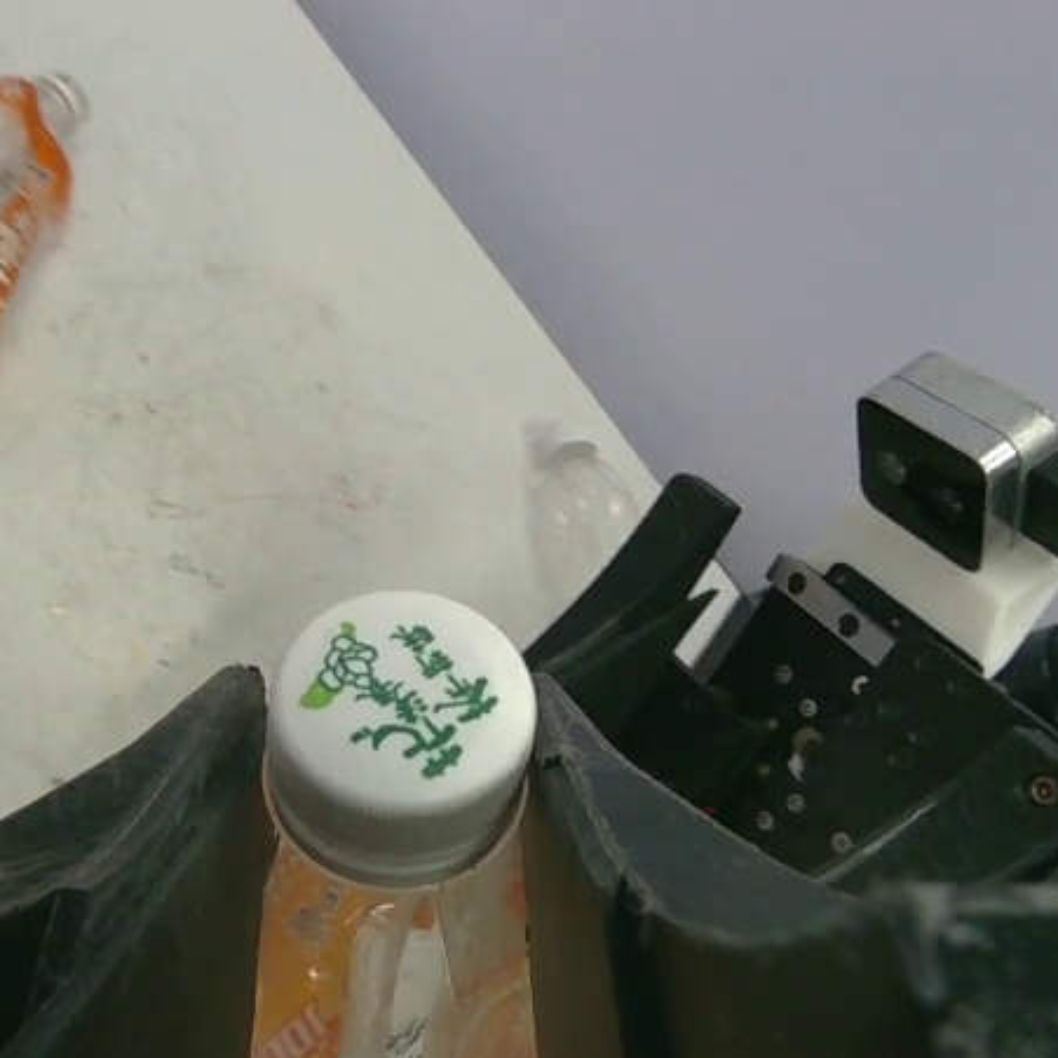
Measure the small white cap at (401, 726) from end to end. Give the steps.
Real size ≈ 3.4 cm
Edge pixels: (394, 886), (408, 591)
Size in pixels = √((408 - 394)² + (886 - 591)²) = 295 px
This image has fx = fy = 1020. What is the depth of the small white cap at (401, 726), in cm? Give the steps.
Depth = focal length × real size / size in pixels = 1020 × 3.4 / 295 = 11.8 cm
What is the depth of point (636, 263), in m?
0.730
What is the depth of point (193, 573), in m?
0.477
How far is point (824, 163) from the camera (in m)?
0.636
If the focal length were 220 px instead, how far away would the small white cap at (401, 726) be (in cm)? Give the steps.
Depth = focal length × real size / size in pixels = 220 × 3.4 / 295 = 2.5 cm
